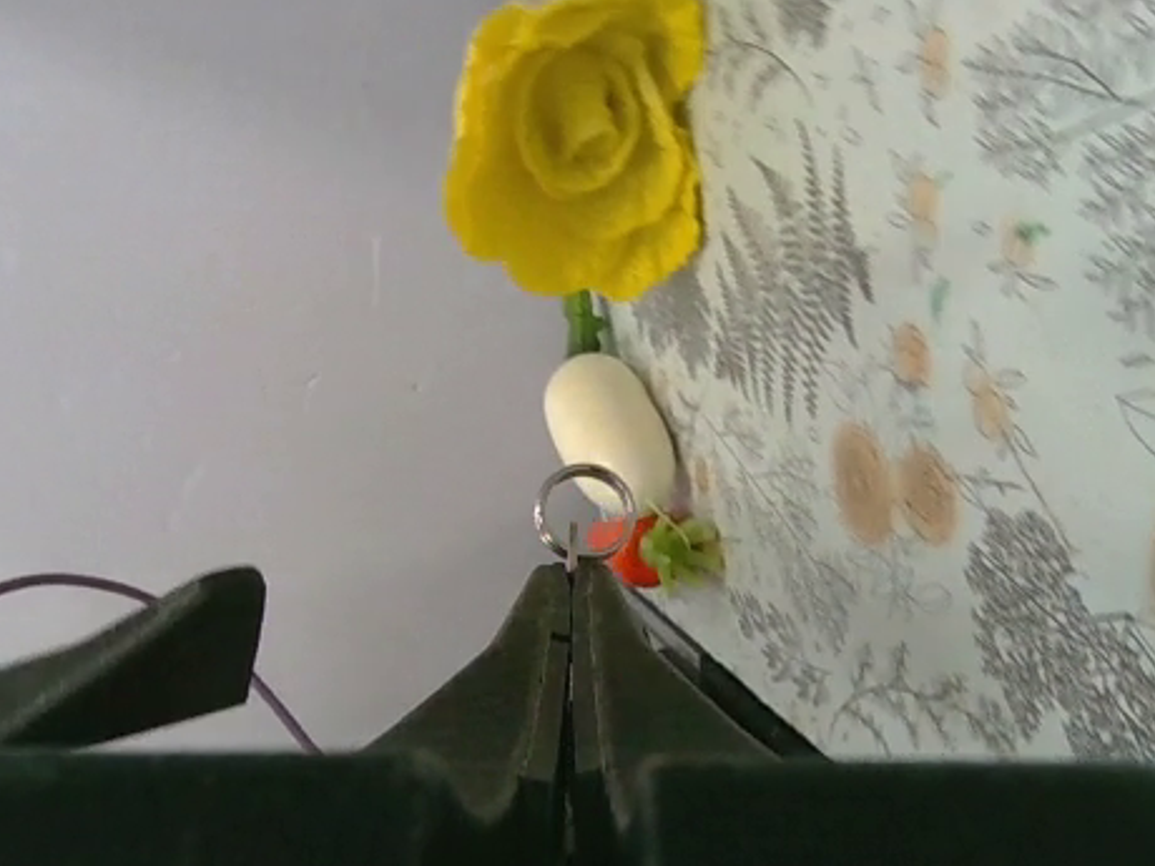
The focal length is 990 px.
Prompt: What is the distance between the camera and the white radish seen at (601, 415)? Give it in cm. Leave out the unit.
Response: 52.8

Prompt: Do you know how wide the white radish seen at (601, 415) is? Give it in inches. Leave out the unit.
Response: 2.2

